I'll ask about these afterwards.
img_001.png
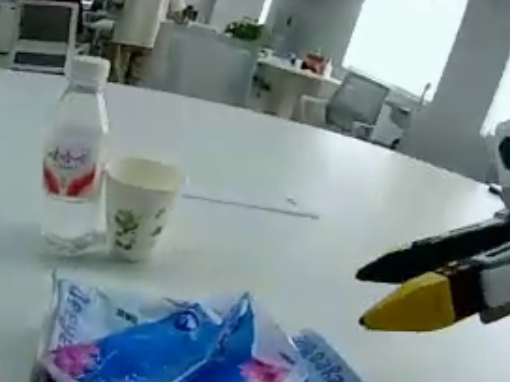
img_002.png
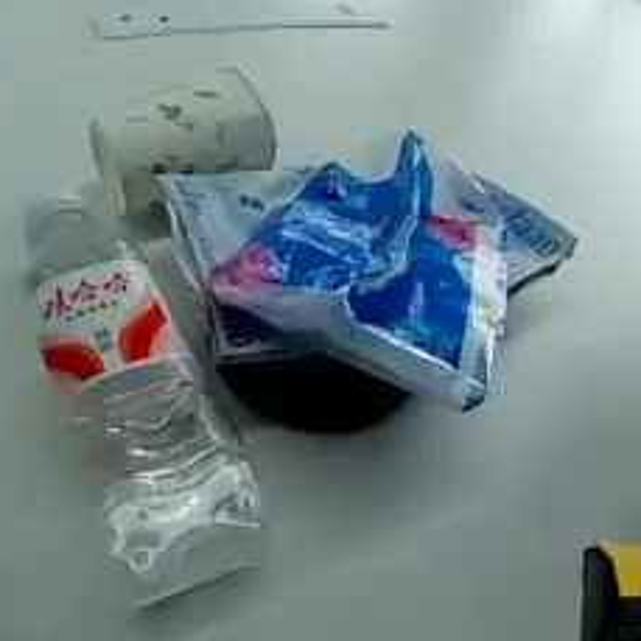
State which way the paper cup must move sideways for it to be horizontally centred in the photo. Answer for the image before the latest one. right
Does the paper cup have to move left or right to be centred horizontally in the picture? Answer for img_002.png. right
